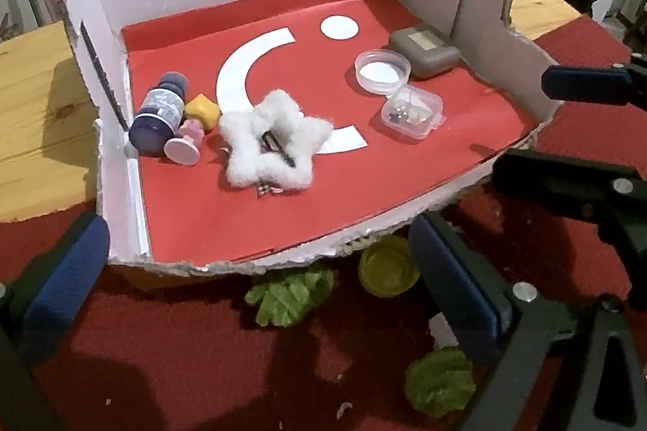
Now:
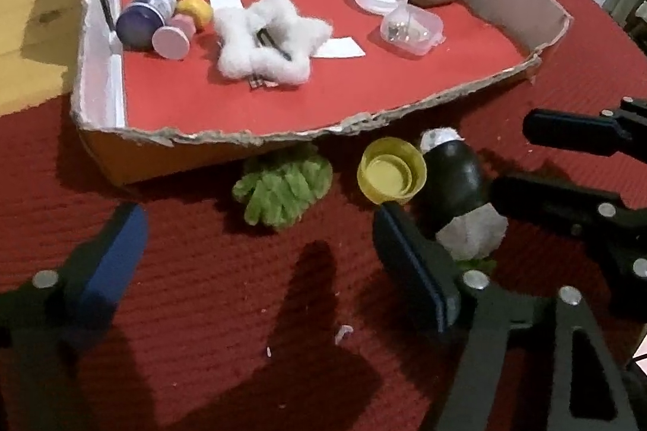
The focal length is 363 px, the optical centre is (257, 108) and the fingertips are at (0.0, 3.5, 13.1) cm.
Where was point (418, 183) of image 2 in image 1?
[414, 277]
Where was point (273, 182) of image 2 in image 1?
[279, 292]
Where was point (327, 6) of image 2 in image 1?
[329, 92]
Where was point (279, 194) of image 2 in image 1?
[284, 302]
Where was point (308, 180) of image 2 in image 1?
[309, 289]
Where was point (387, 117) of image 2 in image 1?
[378, 235]
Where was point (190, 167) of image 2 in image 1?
[207, 280]
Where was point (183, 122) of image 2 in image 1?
[197, 247]
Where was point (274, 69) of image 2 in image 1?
[278, 177]
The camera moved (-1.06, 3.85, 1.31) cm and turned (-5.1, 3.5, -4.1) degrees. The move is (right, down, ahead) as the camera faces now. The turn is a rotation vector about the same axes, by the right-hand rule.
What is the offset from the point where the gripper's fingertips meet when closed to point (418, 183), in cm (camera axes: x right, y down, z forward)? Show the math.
Same point in image 1: (414, 277)
Lens distortion: too large to triangulate
Depth ≈ 14.6 cm
Right of the camera ≈ 7.1 cm
Down from the camera ≈ 3.3 cm
From the fingertips = (right, down, depth) - fingertips = (7.1, 3.3, 14.6) - (0.0, 3.5, 13.1) = (7.1, -0.2, 1.5) cm
Is that point where the fingertips would close? no
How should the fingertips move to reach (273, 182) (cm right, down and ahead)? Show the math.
Same point in image 1: (279, 292)
Lens distortion: too large to triangulate
Depth ≈ 13.2 cm
Right of the camera = (x - centre x) · depth / focal length = (273 - 257) · 13.2 / 363 = 0.6 cm
Down from the camera = (y - centre y) · depth / focal length = (182 - 108) · 13.2 / 363 = 2.7 cm
From the fingertips = (right, down, depth) - fingertips = (0.6, 2.7, 13.2) - (0.0, 3.5, 13.1) = (0.6, -0.8, 0.1) cm
Is that point where the fingertips would close? yes
